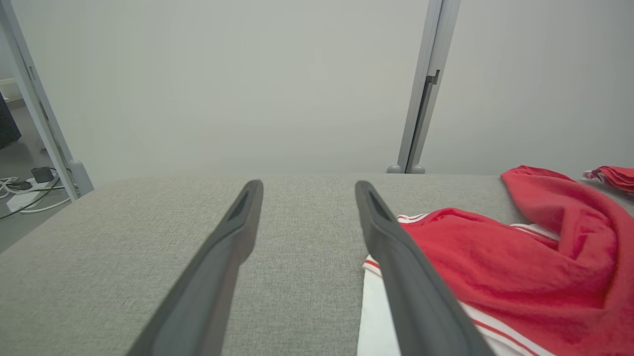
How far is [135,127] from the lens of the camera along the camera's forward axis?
65.7 centimetres

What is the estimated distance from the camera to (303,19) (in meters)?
0.54

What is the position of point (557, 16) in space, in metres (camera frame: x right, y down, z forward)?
(0.554, -0.356, 0.521)

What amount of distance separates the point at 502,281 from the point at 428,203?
148 mm

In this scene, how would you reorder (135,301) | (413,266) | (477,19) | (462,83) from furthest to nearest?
(462,83)
(477,19)
(135,301)
(413,266)

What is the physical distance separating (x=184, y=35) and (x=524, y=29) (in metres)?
0.79

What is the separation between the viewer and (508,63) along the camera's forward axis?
1.875 ft

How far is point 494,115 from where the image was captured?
63.5 centimetres

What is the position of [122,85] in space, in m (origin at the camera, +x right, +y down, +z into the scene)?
(-0.493, -0.219, 0.604)

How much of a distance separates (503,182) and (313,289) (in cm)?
36.4

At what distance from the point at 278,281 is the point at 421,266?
0.576 feet

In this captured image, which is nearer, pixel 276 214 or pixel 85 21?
pixel 276 214

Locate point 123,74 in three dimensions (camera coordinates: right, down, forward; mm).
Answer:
(-483, -242, 592)

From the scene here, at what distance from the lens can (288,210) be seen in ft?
1.01

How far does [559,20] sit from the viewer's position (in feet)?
1.72

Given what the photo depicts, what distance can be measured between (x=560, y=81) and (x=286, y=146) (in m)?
0.73

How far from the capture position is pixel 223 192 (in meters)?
0.35

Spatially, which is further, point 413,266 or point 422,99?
point 422,99

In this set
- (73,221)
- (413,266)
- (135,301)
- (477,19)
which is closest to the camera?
(413,266)

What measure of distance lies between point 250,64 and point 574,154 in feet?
3.11

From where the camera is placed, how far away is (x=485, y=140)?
668 millimetres

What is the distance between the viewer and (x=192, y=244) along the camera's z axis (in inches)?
10.01
